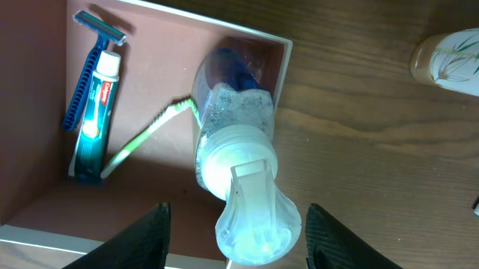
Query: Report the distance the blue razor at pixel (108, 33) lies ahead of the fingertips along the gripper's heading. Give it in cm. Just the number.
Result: 14.5
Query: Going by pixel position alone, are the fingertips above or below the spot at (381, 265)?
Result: above
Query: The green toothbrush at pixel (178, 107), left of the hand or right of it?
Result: left
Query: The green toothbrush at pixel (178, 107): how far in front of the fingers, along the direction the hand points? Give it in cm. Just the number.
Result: 15.4
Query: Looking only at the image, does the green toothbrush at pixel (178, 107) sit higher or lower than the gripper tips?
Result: higher
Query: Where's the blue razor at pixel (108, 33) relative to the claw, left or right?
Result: left
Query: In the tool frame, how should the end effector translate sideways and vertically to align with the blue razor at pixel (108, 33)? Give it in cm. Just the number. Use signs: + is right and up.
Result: -10.8, 6.3
